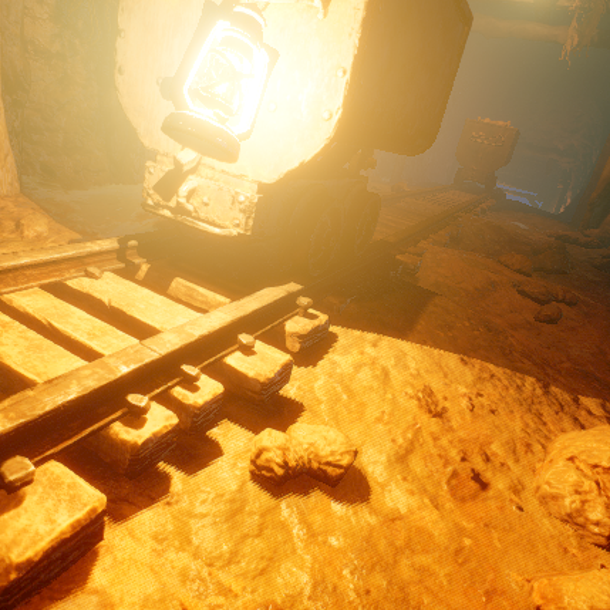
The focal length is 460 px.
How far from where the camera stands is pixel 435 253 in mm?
3626

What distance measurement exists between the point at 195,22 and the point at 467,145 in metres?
9.04

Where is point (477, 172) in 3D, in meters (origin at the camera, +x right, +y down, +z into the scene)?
(3.57, -2.78, 9.42)

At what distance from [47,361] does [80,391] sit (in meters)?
0.30

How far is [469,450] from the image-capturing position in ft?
4.85

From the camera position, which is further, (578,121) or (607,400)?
(578,121)

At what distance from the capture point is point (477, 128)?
9235 millimetres

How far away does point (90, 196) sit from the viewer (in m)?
3.34

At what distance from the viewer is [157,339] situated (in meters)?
1.25

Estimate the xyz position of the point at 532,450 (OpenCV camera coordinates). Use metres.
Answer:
(0.76, 0.48, 1.58)

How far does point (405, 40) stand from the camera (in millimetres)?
1655

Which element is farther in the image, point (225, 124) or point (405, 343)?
point (405, 343)

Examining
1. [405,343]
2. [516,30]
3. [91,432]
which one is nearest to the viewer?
[91,432]

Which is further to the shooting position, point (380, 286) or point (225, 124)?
point (380, 286)

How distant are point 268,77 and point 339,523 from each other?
1.28 m

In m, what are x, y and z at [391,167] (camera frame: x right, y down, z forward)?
(2.54, -4.11, 13.26)

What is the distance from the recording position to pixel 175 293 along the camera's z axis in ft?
6.43

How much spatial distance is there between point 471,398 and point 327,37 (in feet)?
4.47

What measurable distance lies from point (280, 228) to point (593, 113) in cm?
1756

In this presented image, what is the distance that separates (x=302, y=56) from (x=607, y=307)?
3.31 m

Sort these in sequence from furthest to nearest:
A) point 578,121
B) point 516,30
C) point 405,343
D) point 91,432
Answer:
point 578,121 > point 516,30 > point 405,343 > point 91,432

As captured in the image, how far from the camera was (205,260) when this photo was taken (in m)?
2.33

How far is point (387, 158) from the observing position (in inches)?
511
